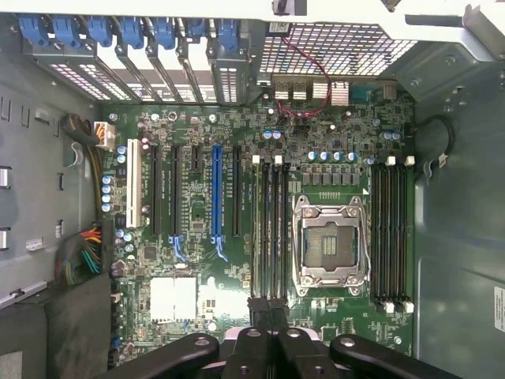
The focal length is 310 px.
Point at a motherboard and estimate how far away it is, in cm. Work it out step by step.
Location: (237, 203)
Edges: (116, 231), (411, 224)
Size in pixels = sqrt((411 - 116)**2 + (231 - 224)**2) = 295 px
Real size ~ 30.6 cm
Distance = focal length * real size / size in pixels = 310 * 30.6 / 295 = 32.2 cm
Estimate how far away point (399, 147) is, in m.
0.330
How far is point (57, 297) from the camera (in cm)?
21.3
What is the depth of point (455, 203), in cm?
27.1
